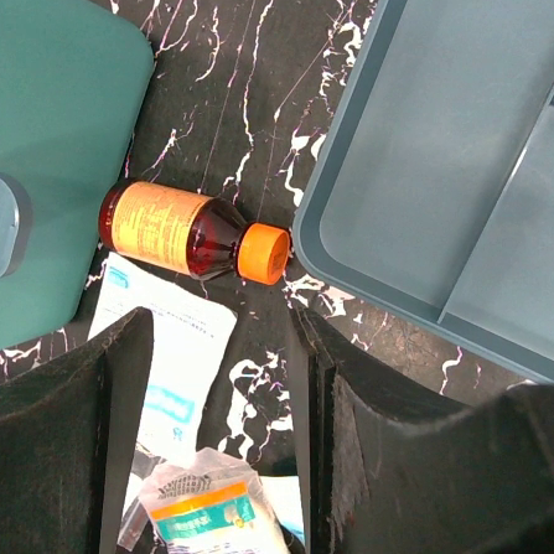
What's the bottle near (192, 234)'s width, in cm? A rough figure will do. 4 cm
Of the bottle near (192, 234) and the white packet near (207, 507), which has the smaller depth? The bottle
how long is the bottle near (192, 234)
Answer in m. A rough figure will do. 0.10 m
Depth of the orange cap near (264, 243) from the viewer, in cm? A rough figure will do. 23 cm
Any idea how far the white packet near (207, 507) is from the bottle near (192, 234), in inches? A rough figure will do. 6 in
